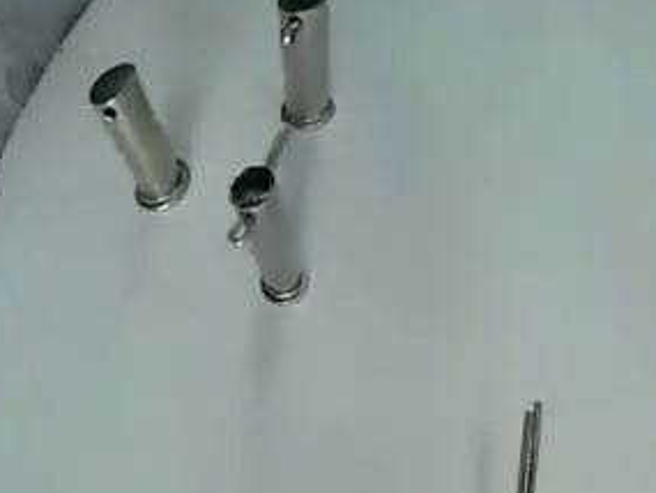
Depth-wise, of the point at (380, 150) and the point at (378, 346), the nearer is the point at (378, 346).
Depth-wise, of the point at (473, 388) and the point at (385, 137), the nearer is the point at (473, 388).
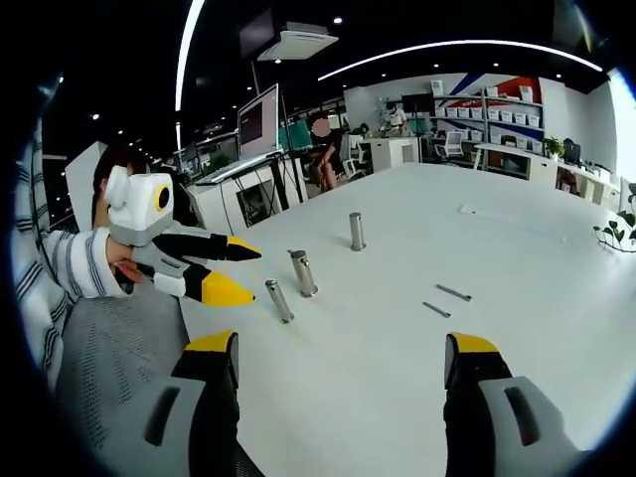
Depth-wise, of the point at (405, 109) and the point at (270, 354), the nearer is the point at (270, 354).
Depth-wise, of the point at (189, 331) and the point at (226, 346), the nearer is the point at (226, 346).
